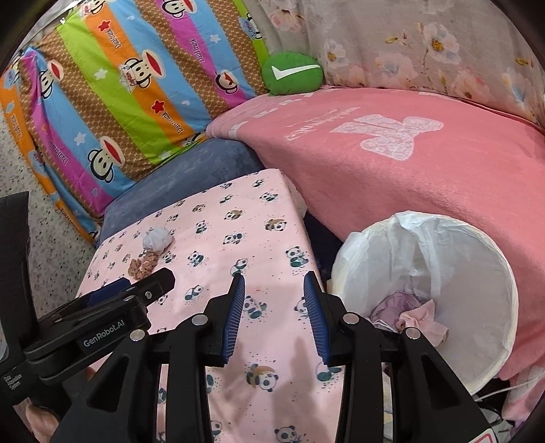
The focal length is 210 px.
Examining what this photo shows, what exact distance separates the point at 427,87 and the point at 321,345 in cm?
99.9

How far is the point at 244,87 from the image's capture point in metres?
0.973

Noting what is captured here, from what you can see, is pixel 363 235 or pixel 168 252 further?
pixel 168 252

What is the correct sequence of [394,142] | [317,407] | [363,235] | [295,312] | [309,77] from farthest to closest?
[309,77] > [394,142] > [363,235] > [295,312] > [317,407]

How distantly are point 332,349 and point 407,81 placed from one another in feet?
3.349

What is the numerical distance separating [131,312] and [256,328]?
0.502ft

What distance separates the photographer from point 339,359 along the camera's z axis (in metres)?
0.065

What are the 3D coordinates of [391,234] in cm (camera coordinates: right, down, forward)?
(15.9, 0.6, 25.3)

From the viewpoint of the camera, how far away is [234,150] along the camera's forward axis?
75.2 centimetres

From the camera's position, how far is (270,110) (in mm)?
782

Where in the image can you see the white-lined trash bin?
[477, 258]

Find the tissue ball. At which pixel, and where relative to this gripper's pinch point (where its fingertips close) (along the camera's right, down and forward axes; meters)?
(157, 239), offset (-0.221, -0.018, 0.227)

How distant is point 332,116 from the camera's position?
53.4 centimetres

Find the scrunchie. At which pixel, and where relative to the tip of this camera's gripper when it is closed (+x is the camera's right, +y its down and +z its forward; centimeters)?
(142, 265), offset (-25.3, 3.2, 21.7)

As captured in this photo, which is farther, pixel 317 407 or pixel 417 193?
pixel 417 193

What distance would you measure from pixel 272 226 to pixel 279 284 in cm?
11.1

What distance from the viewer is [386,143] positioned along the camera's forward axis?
34.0 centimetres

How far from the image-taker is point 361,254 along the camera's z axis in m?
0.236

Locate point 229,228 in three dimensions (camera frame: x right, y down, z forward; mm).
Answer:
(-79, -2, 370)

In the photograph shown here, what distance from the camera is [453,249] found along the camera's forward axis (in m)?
0.227
